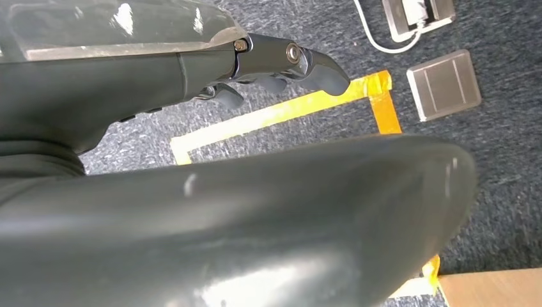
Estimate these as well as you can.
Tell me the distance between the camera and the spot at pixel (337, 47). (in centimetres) 66.1 centimetres.
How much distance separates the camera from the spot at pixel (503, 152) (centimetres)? Roughly 62.1 centimetres from the viewpoint.
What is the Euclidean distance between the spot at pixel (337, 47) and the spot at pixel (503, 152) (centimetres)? ~44.9 centimetres
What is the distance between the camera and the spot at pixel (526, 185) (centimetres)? I'd say 62.3 centimetres.
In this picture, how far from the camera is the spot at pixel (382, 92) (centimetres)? Around 65.2 centimetres.
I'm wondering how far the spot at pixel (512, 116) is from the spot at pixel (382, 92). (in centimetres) The distance is about 28.1 centimetres.
